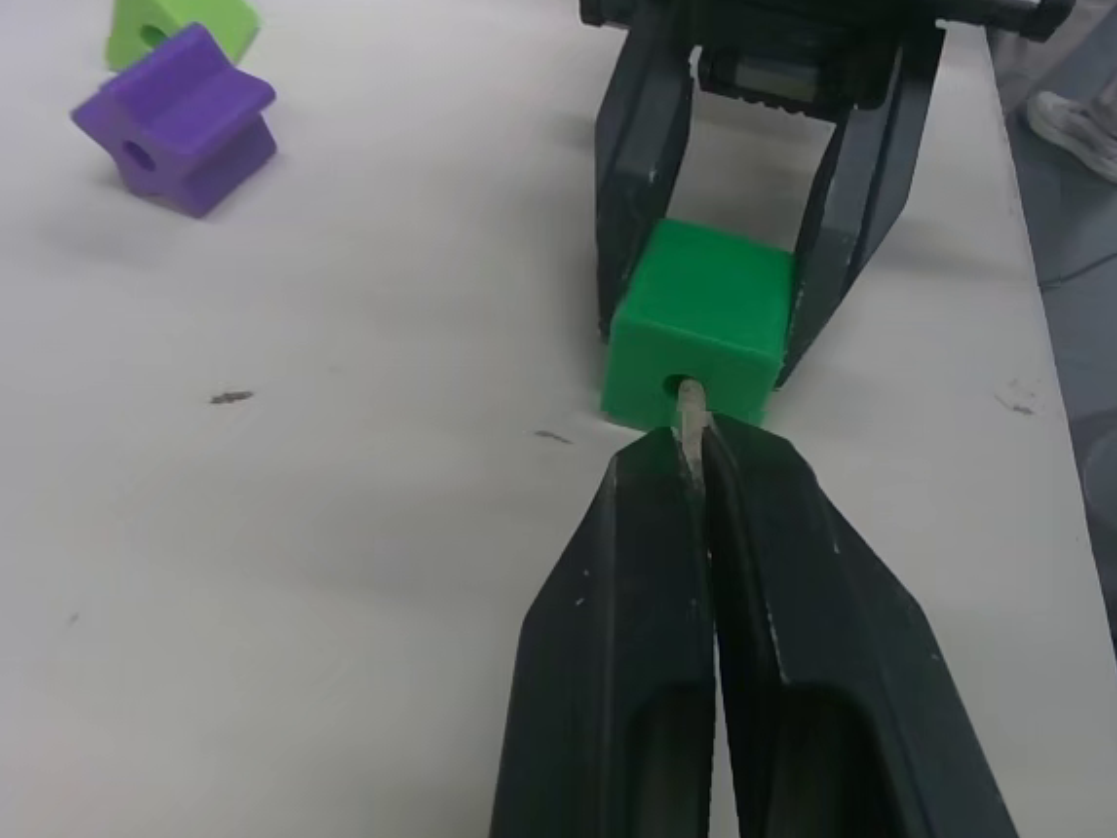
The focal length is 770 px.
<question>At what distance from the camera does the purple block appear in inches? Just the number.</question>
<answer>6</answer>
<question>is the purple block over 2 in wide</question>
<answer>no</answer>
